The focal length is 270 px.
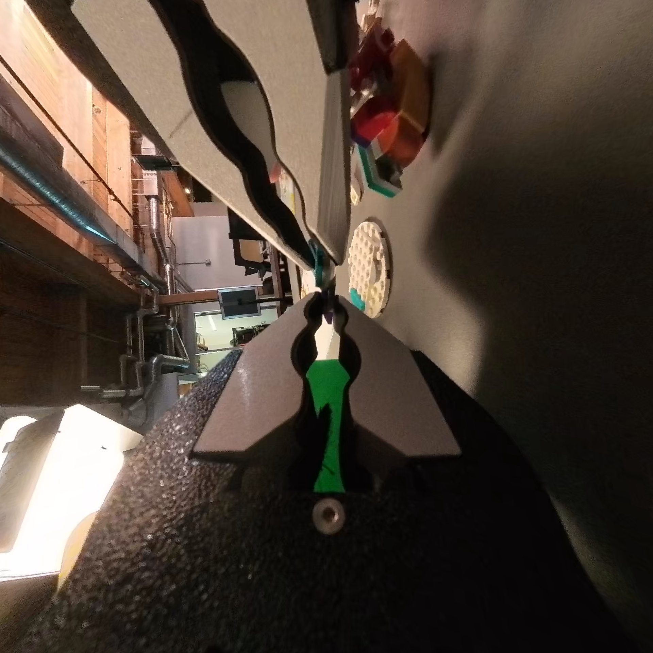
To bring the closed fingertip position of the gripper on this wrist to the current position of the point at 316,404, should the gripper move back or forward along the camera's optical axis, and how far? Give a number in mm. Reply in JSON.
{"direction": "forward", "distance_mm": 68}

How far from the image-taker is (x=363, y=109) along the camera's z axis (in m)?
0.107

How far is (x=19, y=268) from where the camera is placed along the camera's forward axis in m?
3.066

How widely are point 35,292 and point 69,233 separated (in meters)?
0.958

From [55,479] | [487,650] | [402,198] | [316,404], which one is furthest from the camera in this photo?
[55,479]

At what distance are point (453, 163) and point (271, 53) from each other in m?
0.069

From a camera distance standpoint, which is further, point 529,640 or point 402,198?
point 402,198

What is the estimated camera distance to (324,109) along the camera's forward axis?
0.248 ft

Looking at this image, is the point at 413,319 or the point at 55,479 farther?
the point at 55,479

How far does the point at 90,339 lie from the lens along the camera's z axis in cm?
400.8

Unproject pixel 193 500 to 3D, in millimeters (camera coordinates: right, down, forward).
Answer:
(-27, 35, 55)

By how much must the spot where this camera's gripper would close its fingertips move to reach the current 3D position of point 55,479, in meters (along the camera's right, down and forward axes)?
(-0.396, 0.238, 0.247)

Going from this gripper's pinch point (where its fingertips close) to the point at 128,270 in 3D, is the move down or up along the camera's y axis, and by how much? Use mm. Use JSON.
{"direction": "up", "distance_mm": 884}

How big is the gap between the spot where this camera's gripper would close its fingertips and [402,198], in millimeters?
64

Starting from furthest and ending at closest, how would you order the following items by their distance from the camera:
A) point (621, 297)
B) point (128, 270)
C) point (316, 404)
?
point (128, 270), point (316, 404), point (621, 297)

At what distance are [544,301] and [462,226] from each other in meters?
0.041

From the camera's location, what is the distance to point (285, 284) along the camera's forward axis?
8.552 ft

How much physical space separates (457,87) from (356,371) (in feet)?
0.342

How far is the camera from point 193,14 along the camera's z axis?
3.13 inches

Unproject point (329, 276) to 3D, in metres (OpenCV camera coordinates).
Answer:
(0.001, -0.023, 0.125)

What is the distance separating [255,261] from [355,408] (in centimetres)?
283.6

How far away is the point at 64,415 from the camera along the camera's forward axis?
16.74 inches

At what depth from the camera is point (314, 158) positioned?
0.085m

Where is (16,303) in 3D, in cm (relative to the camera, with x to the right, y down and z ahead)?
(-340.8, -25.6, 300.9)

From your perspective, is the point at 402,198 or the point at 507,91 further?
the point at 402,198

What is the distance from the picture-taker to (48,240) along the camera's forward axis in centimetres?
284.1

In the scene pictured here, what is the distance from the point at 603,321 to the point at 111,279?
16.374 ft
